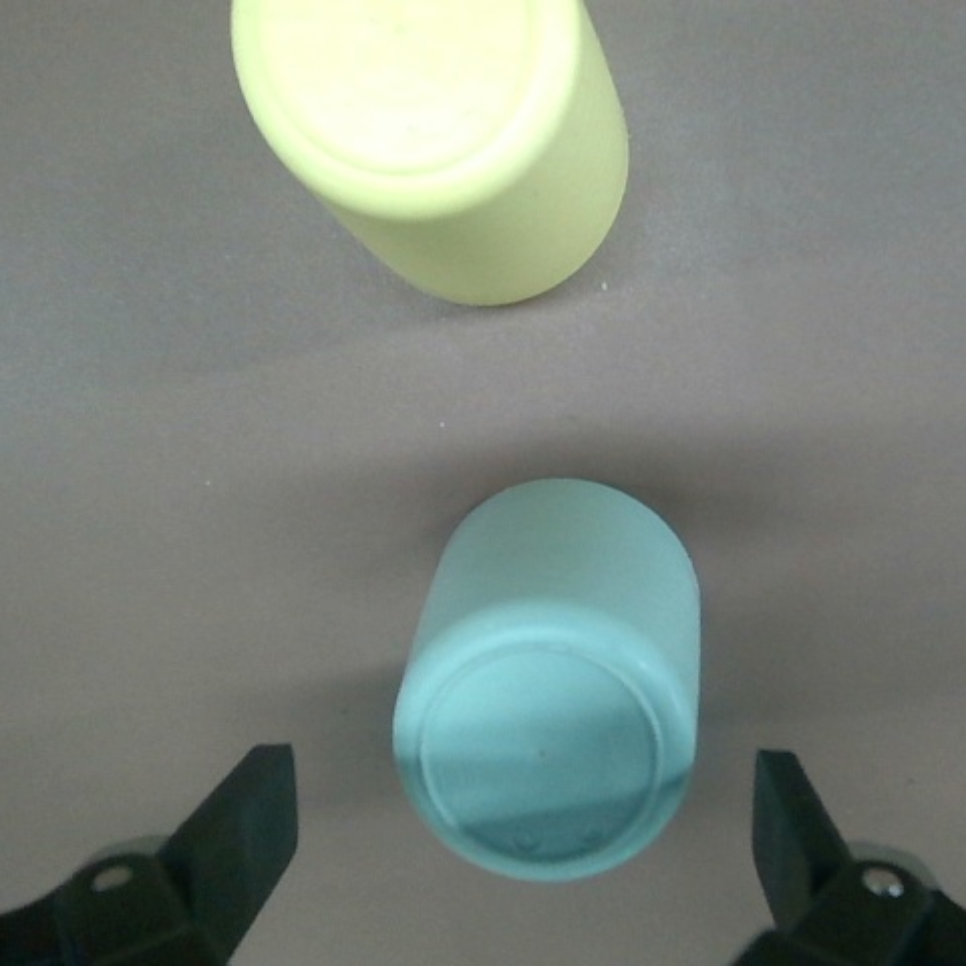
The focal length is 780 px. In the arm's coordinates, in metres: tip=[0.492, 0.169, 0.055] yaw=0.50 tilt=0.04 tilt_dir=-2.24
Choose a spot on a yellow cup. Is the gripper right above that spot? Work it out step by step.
Yellow cup: pixel (451, 125)
Where the gripper would land: (533, 769)
Error right in the picture ~ -0.008 m
Error up in the picture ~ 0.122 m
Picture right, in the arm's axes = (cos(yaw), sin(yaw)) = (cos(0.50), sin(0.50)) = (0.878, 0.479)
Picture up, in the arm's axes = (-sin(yaw), cos(yaw)) = (-0.479, 0.878)
Move = error right * picture right + error up * picture up = -0.008 * (0.878, 0.479) + 0.122 * (-0.479, 0.878) = (-0.065, 0.103) m
New position = tip + move = (0.492, 0.169) + (-0.065, 0.103) = (0.427, 0.272) m
Length of the move = sqrt((-0.065)**2 + 0.103**2) = 0.122 m
Lined up (within 0.02 m)? 0.122 >= 0.02, so no
